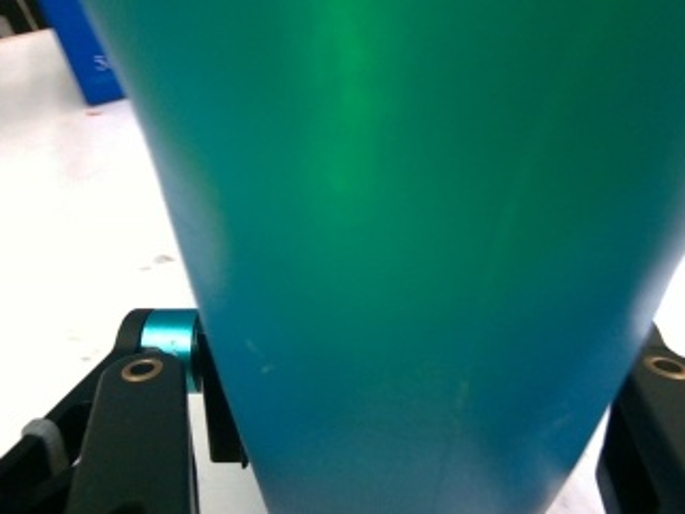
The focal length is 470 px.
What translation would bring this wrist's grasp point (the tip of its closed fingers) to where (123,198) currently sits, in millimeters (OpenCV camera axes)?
(-135, -41, 159)

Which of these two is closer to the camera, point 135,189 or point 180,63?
point 180,63

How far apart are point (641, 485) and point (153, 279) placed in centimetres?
20.8

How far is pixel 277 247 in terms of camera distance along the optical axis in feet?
0.15

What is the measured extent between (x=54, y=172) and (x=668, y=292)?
0.35 meters

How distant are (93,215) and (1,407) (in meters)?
0.12

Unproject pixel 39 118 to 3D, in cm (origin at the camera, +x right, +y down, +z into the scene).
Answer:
(-23.3, -10.7, 34.7)

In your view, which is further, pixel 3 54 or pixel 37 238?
pixel 3 54

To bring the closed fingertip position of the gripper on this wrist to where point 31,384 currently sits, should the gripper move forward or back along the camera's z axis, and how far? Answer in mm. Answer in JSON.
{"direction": "forward", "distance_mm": 72}

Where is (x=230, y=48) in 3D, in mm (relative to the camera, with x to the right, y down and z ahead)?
(-9, -16, 36)

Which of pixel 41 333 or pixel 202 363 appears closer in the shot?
pixel 202 363

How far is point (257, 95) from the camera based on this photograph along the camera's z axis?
38 millimetres

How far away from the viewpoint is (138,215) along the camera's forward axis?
0.854 ft

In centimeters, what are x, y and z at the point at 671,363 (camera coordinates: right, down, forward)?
(5.3, 1.7, 7.6)

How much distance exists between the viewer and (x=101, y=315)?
20.9 centimetres

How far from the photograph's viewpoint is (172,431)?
5.9 centimetres

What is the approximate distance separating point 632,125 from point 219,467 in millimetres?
162

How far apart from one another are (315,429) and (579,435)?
3.9cm

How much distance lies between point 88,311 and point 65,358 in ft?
0.08

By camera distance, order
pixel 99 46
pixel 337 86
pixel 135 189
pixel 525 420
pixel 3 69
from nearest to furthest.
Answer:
pixel 337 86
pixel 525 420
pixel 135 189
pixel 99 46
pixel 3 69

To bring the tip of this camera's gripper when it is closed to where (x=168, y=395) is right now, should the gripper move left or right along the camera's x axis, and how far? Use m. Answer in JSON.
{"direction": "left", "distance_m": 0.030}

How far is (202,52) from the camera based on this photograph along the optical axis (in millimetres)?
37

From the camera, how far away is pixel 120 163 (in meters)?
0.30

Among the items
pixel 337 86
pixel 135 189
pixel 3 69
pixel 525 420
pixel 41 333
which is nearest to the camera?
pixel 337 86

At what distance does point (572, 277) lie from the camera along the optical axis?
47 mm

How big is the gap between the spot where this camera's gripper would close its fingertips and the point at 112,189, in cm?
22.6

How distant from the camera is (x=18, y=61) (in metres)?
0.43
